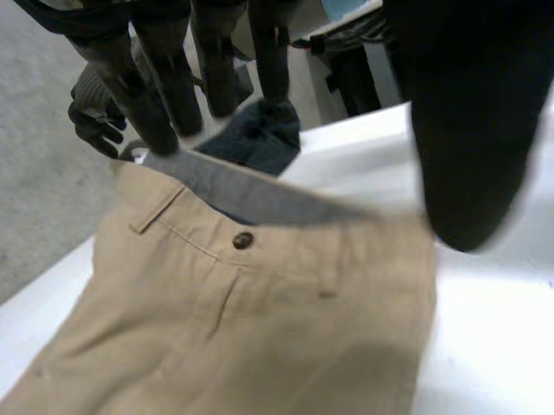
Operator: Given 30 centimetres, is the dark garment at pixel (260, 143) nearer the camera than that? Yes or no?
Robot: no
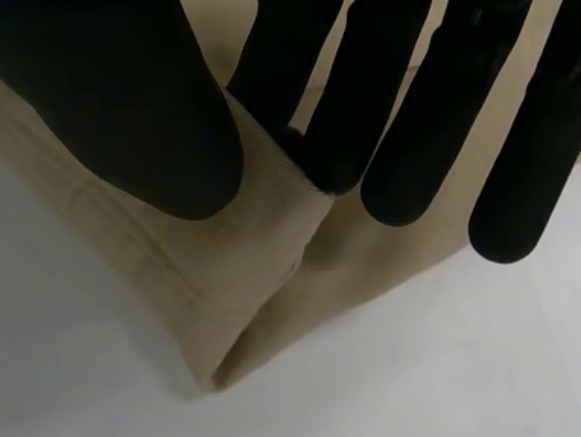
Operator: Given 40 centimetres, is pixel (333, 303) nearer the camera than that? Yes or no?
Robot: yes
